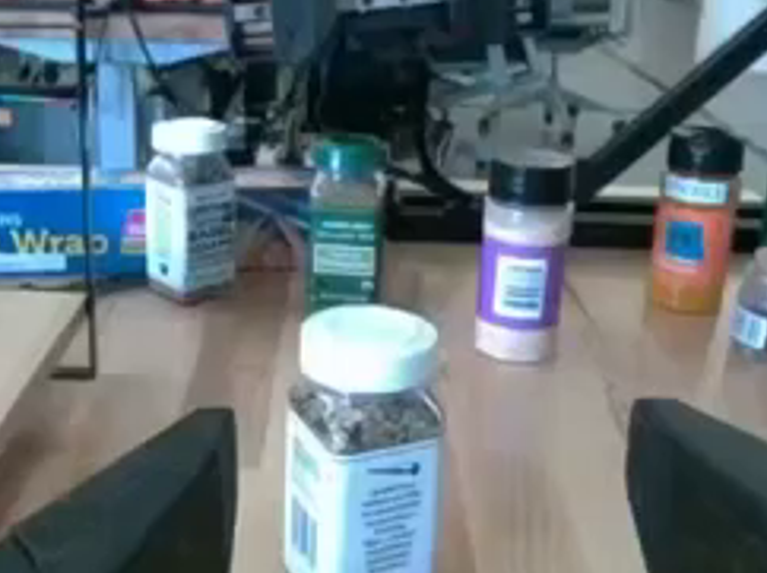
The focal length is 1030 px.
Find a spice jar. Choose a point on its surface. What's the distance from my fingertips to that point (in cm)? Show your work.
Where the fingertips would meet: pixel (425, 447), depth: about 11.0 cm
Spice jar: pixel (362, 470), depth: about 32.5 cm
Forward = object depth - fingertip depth = 32.5 - 11.0 = 21.5 cm
Right of the fingertips: about 0.0 cm
Down from the fingertips: about 4.5 cm
Distance = sqrt(forward^2 + right^2 + down^2) = sqrt(21.5^2 + 0.0^2 + 4.5^2) = 22.0 cm
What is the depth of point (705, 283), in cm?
64.0
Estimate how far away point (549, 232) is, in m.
0.546
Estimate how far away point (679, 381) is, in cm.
55.2
